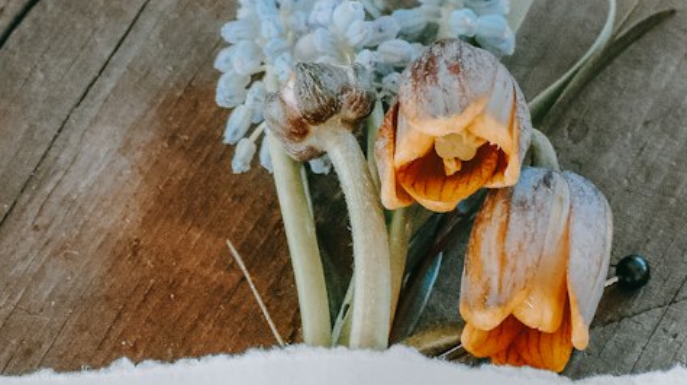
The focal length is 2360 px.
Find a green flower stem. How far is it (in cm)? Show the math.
Location: (364, 239)
Edges: (338, 122), (380, 346)
Size in the image = √((380 - 338)² + (346 - 122)²) = 228 px
True size ≈ 3.7 cm
Distance = focal length · true size / size in the image = 2360 · 3.7 / 228 = 38.3 cm
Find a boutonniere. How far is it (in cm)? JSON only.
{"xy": [415, 175], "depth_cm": 37.0}
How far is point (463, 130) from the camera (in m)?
0.358
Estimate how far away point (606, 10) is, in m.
0.435
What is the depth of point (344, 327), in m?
0.396
